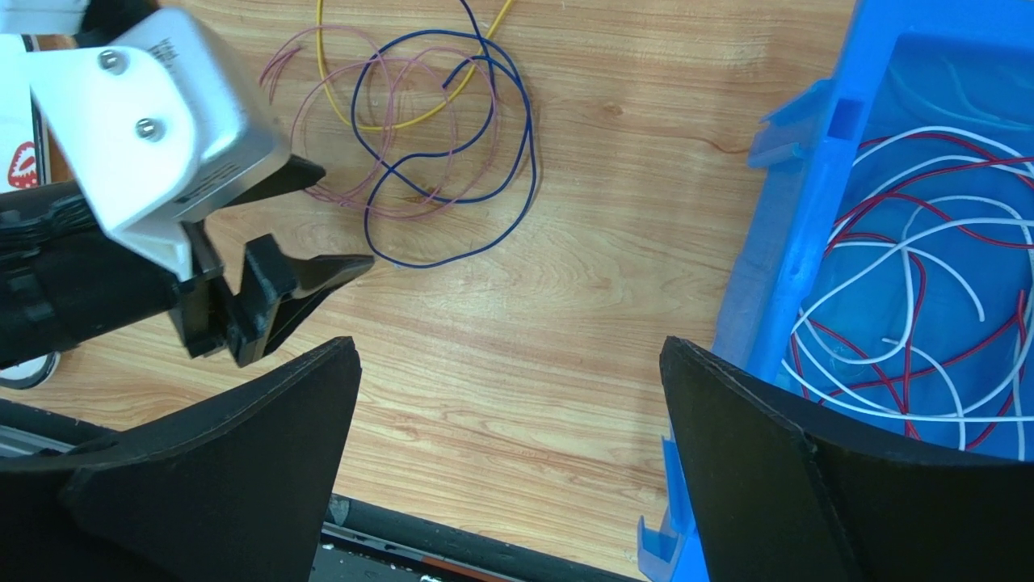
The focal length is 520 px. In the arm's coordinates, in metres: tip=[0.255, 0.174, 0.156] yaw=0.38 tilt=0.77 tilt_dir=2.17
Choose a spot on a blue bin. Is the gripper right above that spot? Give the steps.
Blue bin: pixel (953, 91)
Going straight down, the gripper lands at: (568, 286)
Offset right in the picture: about 0.163 m
Offset up in the picture: about 0.087 m
Picture right, in the arm's axes = (cos(yaw), sin(yaw)) = (cos(0.38), sin(0.38)) = (0.929, 0.371)
Picture up, in the arm's axes = (-sin(yaw), cos(yaw)) = (-0.371, 0.929)
Move = offset right * picture right + offset up * picture up = 0.163 * (0.929, 0.371) + 0.087 * (-0.371, 0.929) = (0.119, 0.141) m
New position = tip + move = (0.255, 0.174) + (0.119, 0.141) = (0.374, 0.315) m
Distance to move = sqrt(0.119^2 + 0.141^2) = 0.185 m
Lined up (within 0.02 m)? 0.185 >= 0.02, so no
